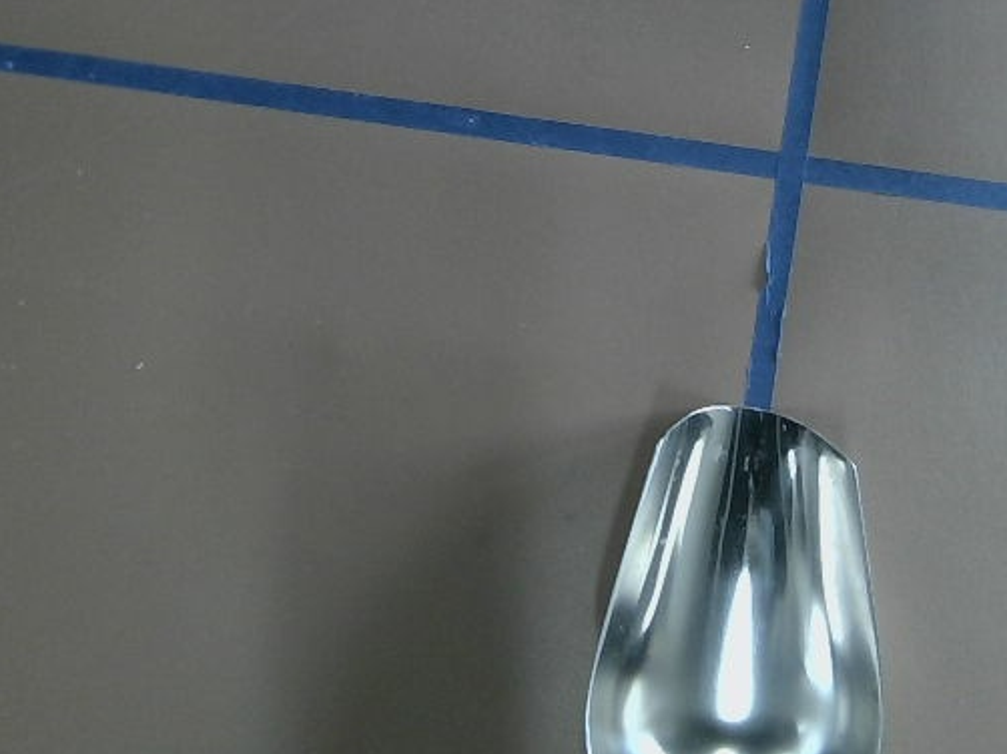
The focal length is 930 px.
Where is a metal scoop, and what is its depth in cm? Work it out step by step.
Location: (735, 674)
Edge pixels: (612, 596), (869, 596)
Size in the image = 869 − 612 = 257 px
Physical size ≈ 8.9 cm
Distance from the camera = focal length × physical size ÷ size in the image = 930 × 8.9 ÷ 257 = 32.2 cm
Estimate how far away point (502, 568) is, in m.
0.337
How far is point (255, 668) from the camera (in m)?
0.336
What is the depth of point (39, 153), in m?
0.336
